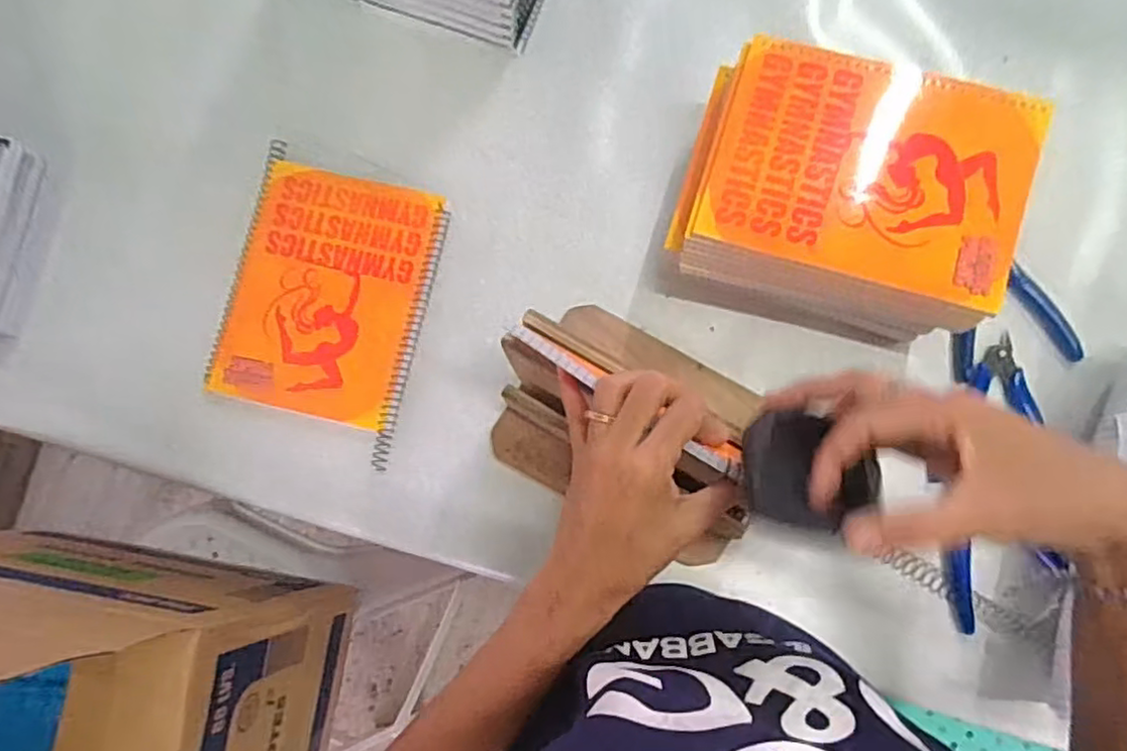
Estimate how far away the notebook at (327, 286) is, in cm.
54.0
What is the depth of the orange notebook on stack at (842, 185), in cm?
43.9
